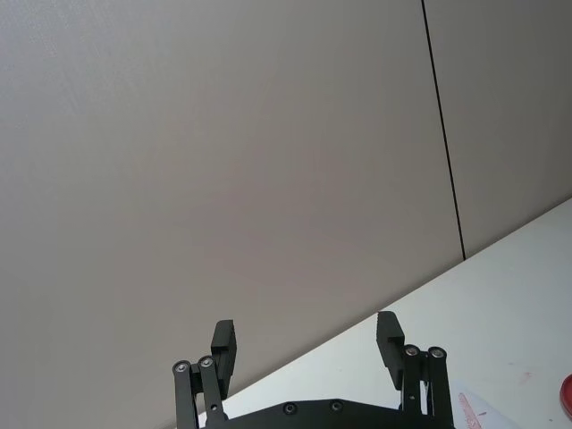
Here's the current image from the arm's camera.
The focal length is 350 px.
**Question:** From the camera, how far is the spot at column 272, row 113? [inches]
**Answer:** 15.4 in

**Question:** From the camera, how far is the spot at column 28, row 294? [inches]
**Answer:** 12.4 in

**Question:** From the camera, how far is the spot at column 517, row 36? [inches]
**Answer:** 22.1 in

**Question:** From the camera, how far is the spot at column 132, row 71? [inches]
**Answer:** 12.8 in

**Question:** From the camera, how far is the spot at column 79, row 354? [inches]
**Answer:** 13.4 in

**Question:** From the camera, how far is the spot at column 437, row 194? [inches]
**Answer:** 20.9 in

